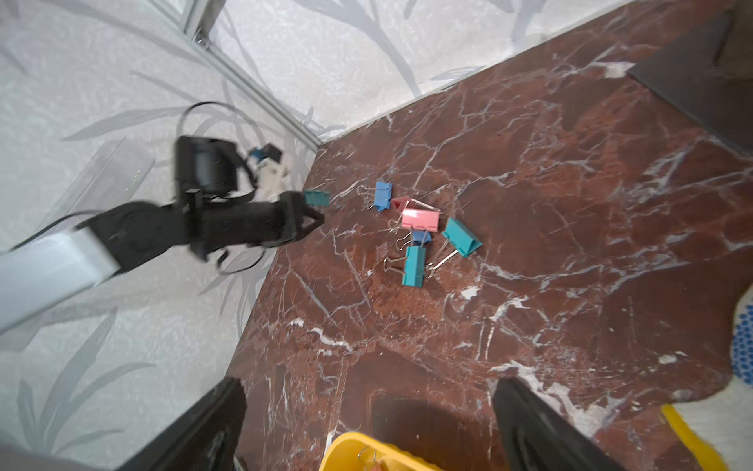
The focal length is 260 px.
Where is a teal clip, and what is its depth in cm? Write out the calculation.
Position in the image: (466, 242)
Edge pixels: (446, 224), (473, 250)
Size in the image = sqrt((473 - 446)**2 + (250 - 224)**2) = 37 px
Real size ~ 4.9 cm
Depth = focal length * real size / size in the image = 260 * 4.9 / 37 = 34.4 cm
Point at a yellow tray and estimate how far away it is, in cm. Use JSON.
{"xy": [351, 445], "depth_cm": 27.3}
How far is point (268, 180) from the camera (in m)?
0.41
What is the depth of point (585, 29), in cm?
35.6
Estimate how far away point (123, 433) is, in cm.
55.9
